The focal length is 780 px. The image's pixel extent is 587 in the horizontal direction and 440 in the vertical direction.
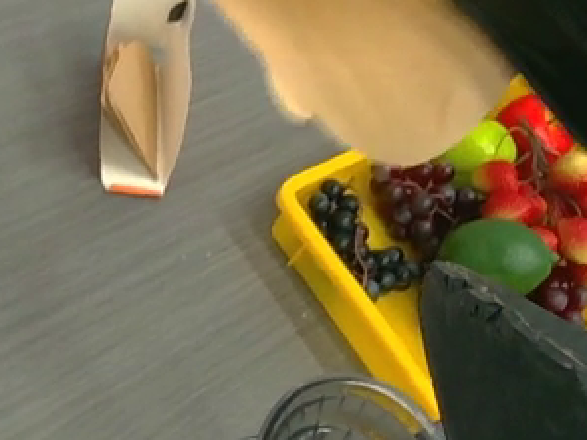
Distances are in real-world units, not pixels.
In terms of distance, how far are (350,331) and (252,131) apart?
0.672 ft

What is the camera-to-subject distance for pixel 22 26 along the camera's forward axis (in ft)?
2.17

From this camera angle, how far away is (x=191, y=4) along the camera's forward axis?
596mm

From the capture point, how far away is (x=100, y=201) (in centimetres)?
61.1

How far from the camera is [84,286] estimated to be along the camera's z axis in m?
0.57

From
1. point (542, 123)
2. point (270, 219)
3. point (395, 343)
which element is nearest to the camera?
point (395, 343)

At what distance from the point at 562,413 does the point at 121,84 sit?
51.0cm

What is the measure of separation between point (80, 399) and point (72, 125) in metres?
0.23

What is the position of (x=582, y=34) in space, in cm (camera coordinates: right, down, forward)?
(8.4, -5.4, 23.3)

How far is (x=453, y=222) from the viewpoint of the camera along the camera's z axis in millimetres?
696

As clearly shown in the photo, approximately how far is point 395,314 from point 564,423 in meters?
0.58

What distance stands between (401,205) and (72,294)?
0.955 ft

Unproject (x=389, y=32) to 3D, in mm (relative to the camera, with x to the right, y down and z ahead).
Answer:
(30, -60, 250)

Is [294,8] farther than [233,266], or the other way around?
[233,266]

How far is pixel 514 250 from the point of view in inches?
24.38

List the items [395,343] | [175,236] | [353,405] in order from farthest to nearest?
[175,236] > [395,343] > [353,405]

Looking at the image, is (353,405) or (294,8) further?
(353,405)

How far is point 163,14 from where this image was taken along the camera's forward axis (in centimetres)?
60.4

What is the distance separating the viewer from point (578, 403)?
0.09m

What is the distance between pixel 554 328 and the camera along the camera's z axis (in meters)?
0.11

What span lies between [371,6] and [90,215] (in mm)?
403

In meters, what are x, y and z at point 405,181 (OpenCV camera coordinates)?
(0.097, -0.035, 0.694)

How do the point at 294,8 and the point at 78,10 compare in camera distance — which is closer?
the point at 294,8
